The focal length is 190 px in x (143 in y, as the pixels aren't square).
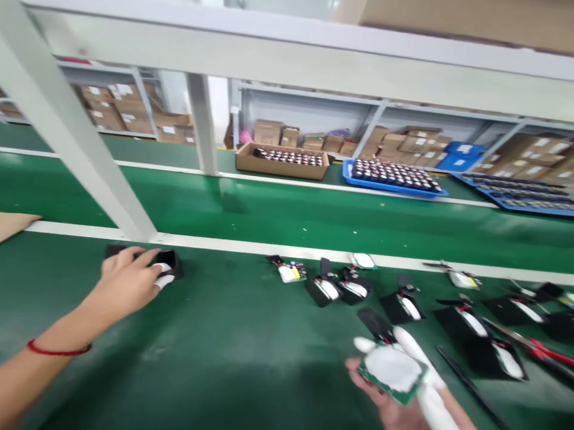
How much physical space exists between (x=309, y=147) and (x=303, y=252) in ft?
9.826

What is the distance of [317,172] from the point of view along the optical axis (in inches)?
31.99

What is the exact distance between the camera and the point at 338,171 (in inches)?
36.38

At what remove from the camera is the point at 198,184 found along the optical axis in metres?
0.673

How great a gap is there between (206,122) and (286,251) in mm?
583

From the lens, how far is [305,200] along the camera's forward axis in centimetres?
67.1

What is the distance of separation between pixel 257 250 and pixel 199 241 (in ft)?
0.466

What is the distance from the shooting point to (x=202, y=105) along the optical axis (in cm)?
54.5

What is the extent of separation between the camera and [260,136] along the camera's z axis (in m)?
2.981

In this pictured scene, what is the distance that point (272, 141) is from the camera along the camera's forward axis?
3060 mm

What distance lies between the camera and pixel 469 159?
3195 millimetres

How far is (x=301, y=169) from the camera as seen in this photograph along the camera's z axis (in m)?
0.809

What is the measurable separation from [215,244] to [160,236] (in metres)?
0.138

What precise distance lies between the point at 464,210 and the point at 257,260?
33.45 inches

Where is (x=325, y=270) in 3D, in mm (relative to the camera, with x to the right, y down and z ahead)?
(70, 133, 347)

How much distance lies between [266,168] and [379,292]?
0.685m

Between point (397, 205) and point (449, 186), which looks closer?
point (397, 205)

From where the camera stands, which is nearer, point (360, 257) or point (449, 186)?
point (360, 257)

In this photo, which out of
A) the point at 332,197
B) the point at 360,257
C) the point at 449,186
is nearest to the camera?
the point at 360,257

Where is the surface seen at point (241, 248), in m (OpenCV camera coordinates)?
(-0.107, 0.103, 0.432)

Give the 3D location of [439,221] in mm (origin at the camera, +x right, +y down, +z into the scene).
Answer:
(524, 30, 671)

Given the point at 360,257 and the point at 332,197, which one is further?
the point at 332,197

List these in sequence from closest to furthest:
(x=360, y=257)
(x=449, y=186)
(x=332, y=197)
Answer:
(x=360, y=257), (x=332, y=197), (x=449, y=186)
